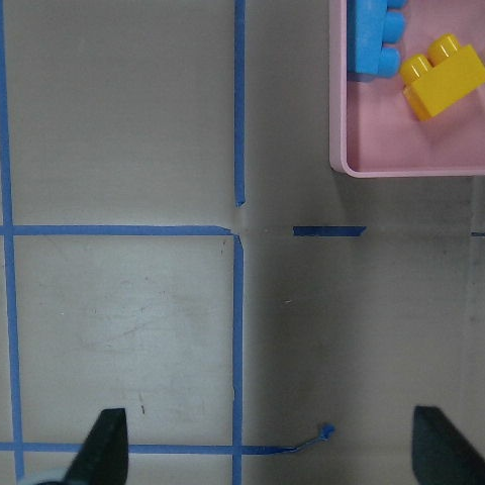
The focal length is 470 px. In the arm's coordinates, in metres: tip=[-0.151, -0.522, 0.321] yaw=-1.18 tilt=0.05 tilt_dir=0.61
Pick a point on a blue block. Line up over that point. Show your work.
Blue block: at (376, 25)
Spot straight below the gripper: (254, 278)
Gap right in the image ≈ 0.114 m
Gap up in the image ≈ 0.235 m
Image right, in the arm's axes = (cos(yaw), sin(yaw)) = (cos(-1.18), sin(-1.18)) = (0.381, -0.925)
Image up, in the arm's axes = (-sin(yaw), cos(yaw)) = (0.925, 0.381)
Move = gap right × image right + gap up × image up = 0.114 × (0.381, -0.925) + 0.235 × (0.925, 0.381) = (0.261, -0.016) m
New position = tip + move = (-0.151, -0.522) + (0.261, -0.016) = (0.110, -0.538) m
Length of the move = √(0.261² + (-0.016)²) = 0.261 m
Already lined up (within 0.02 m)? 0.261 ≥ 0.02, so no
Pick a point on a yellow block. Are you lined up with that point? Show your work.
Yellow block: at (441, 80)
Spot straight below the gripper: (254, 278)
Gap right in the image ≈ 0.173 m
Gap up in the image ≈ 0.186 m
Image right, in the arm's axes = (cos(yaw), sin(yaw)) = (cos(-1.18), sin(-1.18)) = (0.381, -0.925)
Image up, in the arm's axes = (-sin(yaw), cos(yaw)) = (0.925, 0.381)
Move = gap right × image right + gap up × image up = 0.173 × (0.381, -0.925) + 0.186 × (0.925, 0.381) = (0.238, -0.089) m
New position = tip + move = (-0.151, -0.522) + (0.238, -0.089) = (0.087, -0.611) m
Length of the move = √(0.238² + (-0.089)²) = 0.254 m
Lined up (within 0.02 m)? 0.254 ≥ 0.02, so no
